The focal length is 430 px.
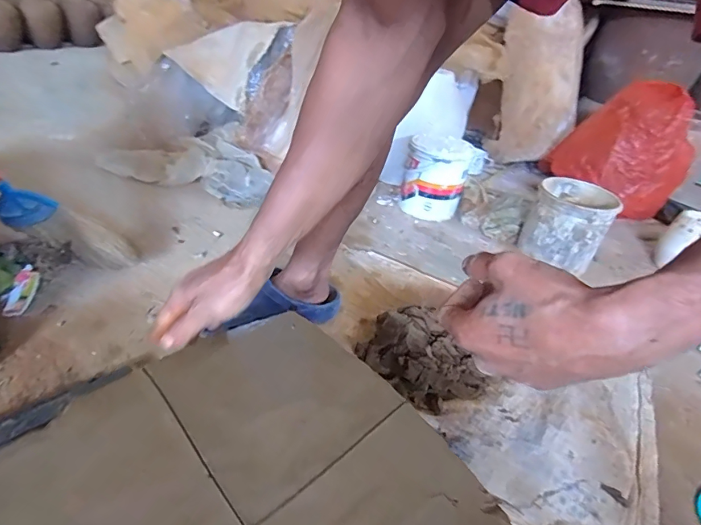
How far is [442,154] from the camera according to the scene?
3.748 feet

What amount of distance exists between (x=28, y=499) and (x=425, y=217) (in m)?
1.055

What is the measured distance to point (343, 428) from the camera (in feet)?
1.437

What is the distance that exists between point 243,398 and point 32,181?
3.607ft

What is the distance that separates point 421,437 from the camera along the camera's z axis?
46.0cm

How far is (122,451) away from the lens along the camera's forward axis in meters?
0.362

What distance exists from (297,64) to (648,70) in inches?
56.20

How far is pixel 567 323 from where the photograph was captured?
267 mm

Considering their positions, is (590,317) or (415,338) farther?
(415,338)

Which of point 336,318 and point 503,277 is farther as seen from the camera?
point 336,318

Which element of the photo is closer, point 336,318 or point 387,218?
point 336,318

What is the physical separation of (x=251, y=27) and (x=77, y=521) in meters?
1.317

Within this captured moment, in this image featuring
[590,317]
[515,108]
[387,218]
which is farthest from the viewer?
[515,108]

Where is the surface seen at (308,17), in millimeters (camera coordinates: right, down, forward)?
(-108, -619, 1084)

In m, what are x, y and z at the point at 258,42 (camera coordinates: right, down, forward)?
(-0.268, -0.638, 1.233)

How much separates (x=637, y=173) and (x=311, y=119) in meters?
1.209

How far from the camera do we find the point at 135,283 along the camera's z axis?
0.841m

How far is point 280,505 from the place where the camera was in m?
0.363

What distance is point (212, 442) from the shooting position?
390mm

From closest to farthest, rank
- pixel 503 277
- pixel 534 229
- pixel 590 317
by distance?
pixel 590 317, pixel 503 277, pixel 534 229

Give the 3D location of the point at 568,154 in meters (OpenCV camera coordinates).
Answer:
(0.658, -0.331, 1.374)

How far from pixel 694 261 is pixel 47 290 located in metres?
0.912

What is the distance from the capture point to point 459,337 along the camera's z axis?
325 millimetres
